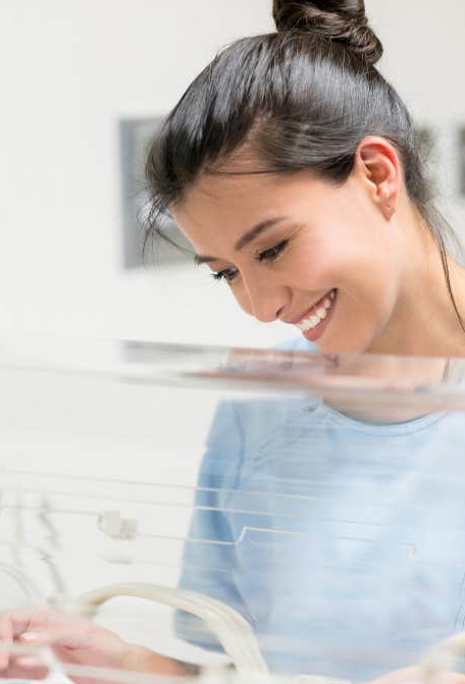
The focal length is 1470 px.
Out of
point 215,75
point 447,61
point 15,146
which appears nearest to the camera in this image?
point 215,75

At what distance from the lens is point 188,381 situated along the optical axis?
1044 mm

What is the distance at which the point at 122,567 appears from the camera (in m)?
1.16

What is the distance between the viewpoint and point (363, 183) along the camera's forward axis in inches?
52.1

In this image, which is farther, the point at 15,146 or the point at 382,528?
the point at 15,146

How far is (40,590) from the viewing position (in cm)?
114

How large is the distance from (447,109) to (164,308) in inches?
30.4

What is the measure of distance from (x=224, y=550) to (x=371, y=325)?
281 millimetres

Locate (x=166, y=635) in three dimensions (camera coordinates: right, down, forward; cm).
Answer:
(-5, 22, 108)

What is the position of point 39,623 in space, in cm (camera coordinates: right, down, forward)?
(-14, 21, 107)

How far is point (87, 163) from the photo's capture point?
2.35 m

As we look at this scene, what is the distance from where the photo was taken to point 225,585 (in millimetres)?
1160

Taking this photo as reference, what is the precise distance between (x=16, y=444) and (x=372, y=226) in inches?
15.4

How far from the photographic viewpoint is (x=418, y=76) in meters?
2.82

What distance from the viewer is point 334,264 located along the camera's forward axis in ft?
4.22

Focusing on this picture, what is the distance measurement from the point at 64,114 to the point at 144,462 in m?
1.26

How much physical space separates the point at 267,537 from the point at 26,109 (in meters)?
1.25

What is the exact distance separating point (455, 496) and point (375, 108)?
453 mm

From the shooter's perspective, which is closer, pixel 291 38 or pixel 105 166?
pixel 291 38

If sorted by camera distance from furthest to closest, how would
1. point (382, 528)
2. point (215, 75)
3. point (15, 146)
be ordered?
point (15, 146)
point (215, 75)
point (382, 528)

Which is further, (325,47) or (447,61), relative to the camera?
(447,61)

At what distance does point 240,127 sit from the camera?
1279 millimetres

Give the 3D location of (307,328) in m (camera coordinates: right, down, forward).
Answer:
(0.07, -0.01, 1.34)
